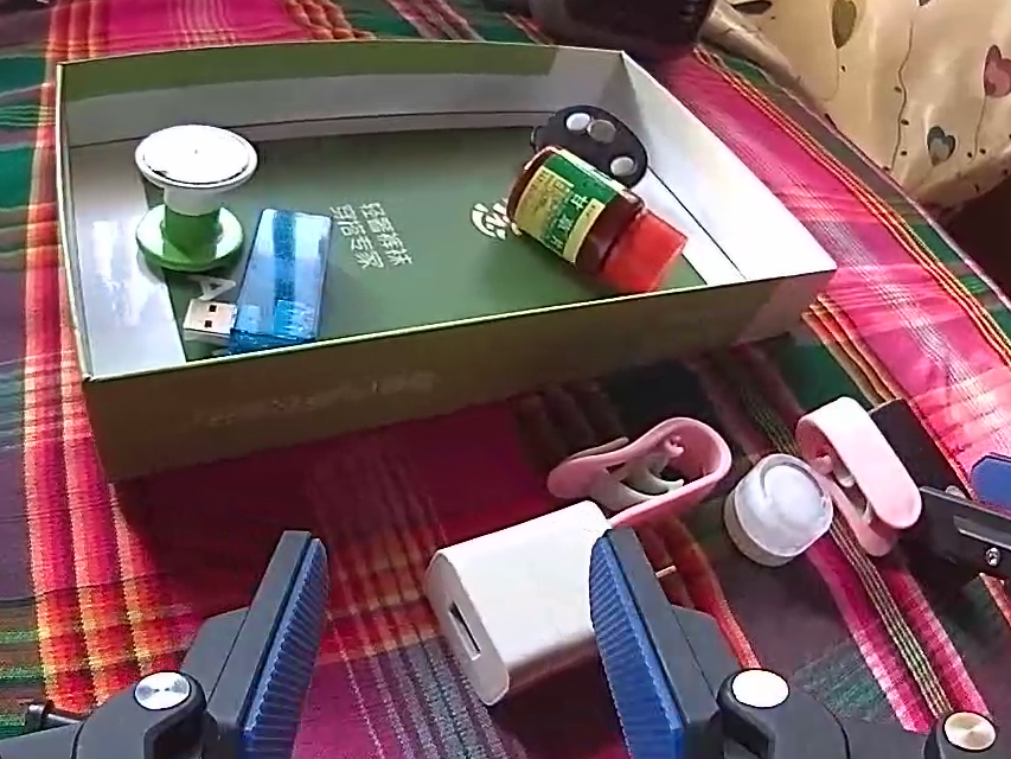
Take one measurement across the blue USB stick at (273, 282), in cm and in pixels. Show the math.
True span ~ 2.1 cm
Edges: (243, 278), (323, 290)
Apparent span = sqrt((323 - 243)**2 + (290 - 278)**2) = 81 px
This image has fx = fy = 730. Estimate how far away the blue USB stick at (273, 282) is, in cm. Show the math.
Depth = focal length * true span / apparent span = 730 * 2.1 / 81 = 18.9 cm
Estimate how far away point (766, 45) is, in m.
0.526
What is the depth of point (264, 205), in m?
0.230
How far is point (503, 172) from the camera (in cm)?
27.7
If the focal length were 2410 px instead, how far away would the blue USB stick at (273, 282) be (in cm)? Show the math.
Depth = focal length * true span / apparent span = 2410 * 2.1 / 81 = 62.5 cm
